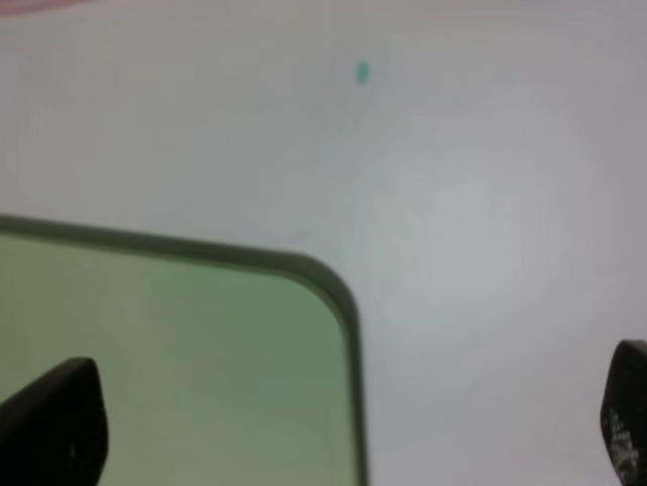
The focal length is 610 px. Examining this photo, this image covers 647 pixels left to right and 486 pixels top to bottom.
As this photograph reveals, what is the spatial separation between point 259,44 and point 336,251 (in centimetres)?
10.2

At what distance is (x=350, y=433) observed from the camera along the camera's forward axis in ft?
1.128

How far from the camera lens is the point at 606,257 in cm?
25.1

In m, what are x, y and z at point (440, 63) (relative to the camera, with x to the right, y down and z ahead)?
(0.045, -0.073, 0.246)

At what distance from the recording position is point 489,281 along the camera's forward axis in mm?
275

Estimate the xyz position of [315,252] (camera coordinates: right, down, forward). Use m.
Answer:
(-0.006, 0.003, 0.305)

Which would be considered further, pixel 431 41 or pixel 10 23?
pixel 10 23

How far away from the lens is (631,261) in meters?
0.248

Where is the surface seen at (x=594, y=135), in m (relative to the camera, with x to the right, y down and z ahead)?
(0.101, -0.042, 0.235)

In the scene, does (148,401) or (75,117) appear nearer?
(75,117)

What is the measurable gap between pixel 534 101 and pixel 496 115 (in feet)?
0.049

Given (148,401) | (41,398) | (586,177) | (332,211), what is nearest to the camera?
(41,398)

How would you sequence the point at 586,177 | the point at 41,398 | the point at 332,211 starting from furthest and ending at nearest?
the point at 332,211, the point at 586,177, the point at 41,398

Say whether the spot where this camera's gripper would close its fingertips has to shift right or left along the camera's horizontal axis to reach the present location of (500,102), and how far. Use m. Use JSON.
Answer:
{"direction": "right", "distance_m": 0.064}

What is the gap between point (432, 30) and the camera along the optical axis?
0.796 ft

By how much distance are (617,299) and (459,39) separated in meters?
0.124

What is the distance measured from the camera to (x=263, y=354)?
1.133 ft

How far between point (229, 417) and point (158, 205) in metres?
0.138

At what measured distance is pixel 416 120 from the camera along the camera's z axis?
259 millimetres

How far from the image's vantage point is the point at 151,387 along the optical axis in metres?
0.394

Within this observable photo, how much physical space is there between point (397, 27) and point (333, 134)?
5.3 centimetres

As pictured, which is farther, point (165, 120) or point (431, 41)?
point (165, 120)

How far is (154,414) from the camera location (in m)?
0.405

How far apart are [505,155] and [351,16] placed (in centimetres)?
8.5

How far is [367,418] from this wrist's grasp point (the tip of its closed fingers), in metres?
0.222

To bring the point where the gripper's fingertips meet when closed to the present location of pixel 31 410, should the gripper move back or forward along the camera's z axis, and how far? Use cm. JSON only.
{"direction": "back", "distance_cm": 2.3}

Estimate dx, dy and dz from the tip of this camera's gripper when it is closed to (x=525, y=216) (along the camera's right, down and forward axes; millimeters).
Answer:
(79, -43, 133)
